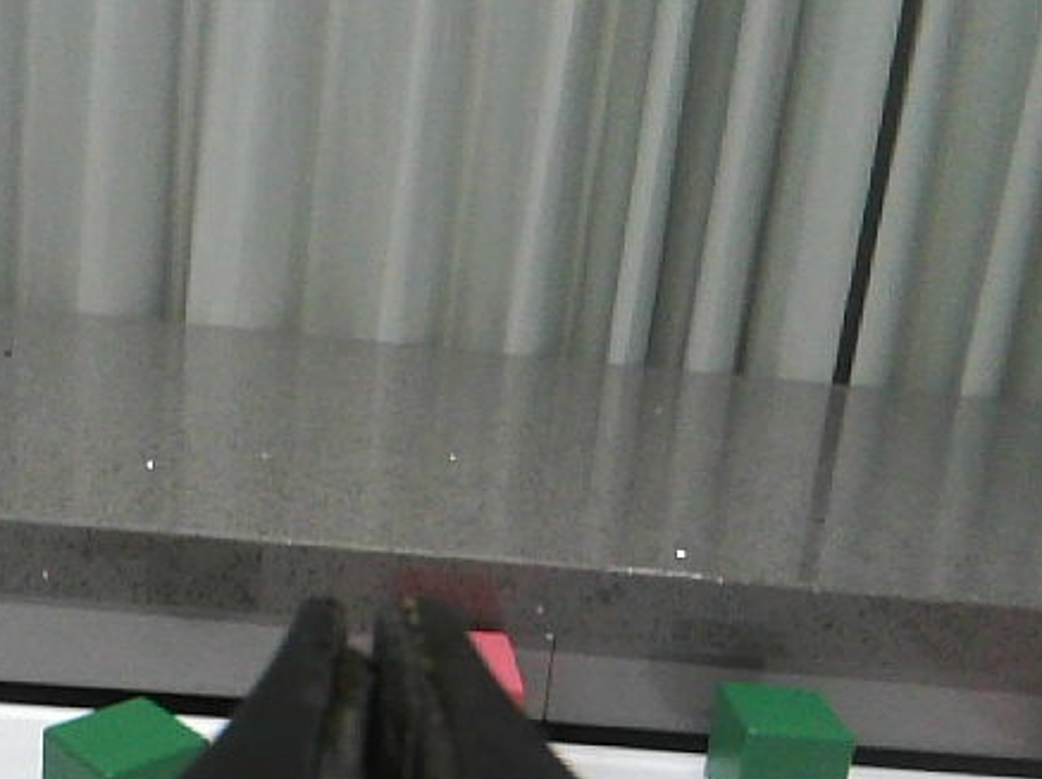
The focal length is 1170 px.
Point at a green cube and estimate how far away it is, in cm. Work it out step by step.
Pixel: (780, 746)
Edges: (708, 749), (847, 769)
Apparent size = √((847 − 708)² + (769 − 749)²) = 140 px
Real size ≈ 6.2 cm
Depth = focal length × real size ÷ apparent size = 1170 × 6.2 ÷ 140 = 51.8 cm
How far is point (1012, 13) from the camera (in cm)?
113.7
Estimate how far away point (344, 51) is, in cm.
116.4
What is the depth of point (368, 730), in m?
0.106
